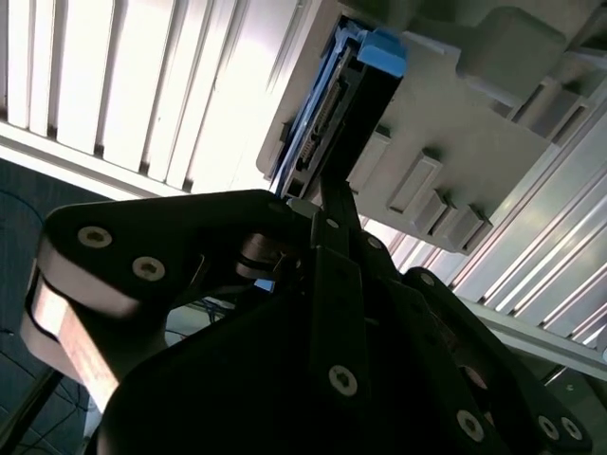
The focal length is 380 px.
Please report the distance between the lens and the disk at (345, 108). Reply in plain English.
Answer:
Maybe 14.2 cm.
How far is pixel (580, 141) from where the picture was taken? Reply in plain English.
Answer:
Roughly 29.7 cm.
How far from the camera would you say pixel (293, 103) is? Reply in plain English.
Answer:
Somewhere near 28.5 cm.
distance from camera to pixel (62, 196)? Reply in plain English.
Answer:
I'd estimate 130.1 cm.
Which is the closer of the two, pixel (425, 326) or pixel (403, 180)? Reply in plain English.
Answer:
Pixel (425, 326) sits closer.
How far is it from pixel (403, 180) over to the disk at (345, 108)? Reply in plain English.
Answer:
Just about 18.0 cm.
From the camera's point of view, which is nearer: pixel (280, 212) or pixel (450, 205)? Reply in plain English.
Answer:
It looks like pixel (280, 212) is nearer.
